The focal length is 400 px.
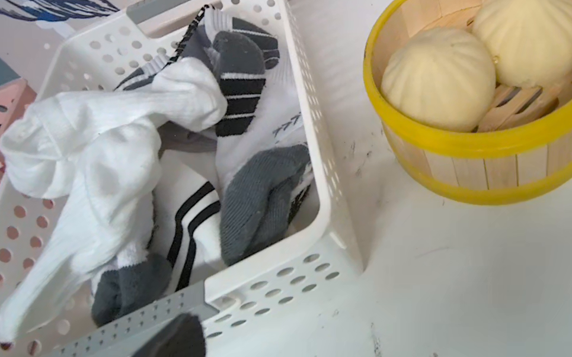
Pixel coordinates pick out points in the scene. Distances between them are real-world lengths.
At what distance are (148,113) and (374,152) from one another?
0.493 ft

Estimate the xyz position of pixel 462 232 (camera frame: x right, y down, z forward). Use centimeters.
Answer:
(11.0, 3.3, 24.0)

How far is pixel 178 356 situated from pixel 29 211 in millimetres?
266

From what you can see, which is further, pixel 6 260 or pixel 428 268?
pixel 6 260

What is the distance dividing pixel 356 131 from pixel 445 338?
15.6 centimetres

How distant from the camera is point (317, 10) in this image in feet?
1.410

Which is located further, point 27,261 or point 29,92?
point 29,92

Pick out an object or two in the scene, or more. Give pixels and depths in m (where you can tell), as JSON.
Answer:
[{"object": "yellow-rimmed steamer", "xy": [489, 138], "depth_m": 0.190}, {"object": "white basket", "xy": [310, 99]}]

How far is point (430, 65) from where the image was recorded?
0.214 meters

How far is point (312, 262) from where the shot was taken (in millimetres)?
225

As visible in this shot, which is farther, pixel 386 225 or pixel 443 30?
pixel 386 225

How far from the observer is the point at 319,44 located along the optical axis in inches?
15.57

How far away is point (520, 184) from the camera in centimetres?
21.5

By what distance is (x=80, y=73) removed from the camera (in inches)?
16.58

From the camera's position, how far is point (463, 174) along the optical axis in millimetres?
220

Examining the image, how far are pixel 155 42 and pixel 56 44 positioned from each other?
0.538 ft

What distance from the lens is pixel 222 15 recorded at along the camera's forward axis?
364mm

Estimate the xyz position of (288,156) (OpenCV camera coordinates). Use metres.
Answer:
(0.003, -0.012, 0.226)
